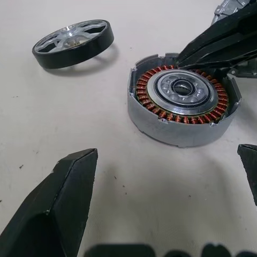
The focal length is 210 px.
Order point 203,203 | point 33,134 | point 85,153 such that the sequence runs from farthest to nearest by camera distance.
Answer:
point 33,134 → point 203,203 → point 85,153

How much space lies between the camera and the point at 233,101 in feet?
0.496

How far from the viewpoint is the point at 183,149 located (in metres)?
0.150

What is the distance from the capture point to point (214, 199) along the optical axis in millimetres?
126

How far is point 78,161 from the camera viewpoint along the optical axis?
0.082m

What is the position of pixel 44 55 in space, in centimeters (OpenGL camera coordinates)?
(-6.8, 6.0, -17.8)

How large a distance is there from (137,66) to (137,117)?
4.7 centimetres

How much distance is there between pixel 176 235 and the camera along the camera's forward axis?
113 mm

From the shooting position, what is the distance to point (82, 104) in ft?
0.590

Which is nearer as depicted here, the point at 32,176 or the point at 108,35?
the point at 32,176

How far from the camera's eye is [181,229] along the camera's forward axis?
0.377 ft

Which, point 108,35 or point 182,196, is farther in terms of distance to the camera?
point 108,35

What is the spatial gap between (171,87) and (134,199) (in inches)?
3.18

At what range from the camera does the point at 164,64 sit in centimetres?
18.1

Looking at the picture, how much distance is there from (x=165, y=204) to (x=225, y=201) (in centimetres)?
3.7

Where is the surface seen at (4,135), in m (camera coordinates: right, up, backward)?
(-0.089, -0.005, -0.158)

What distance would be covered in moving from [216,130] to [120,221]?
0.084 m

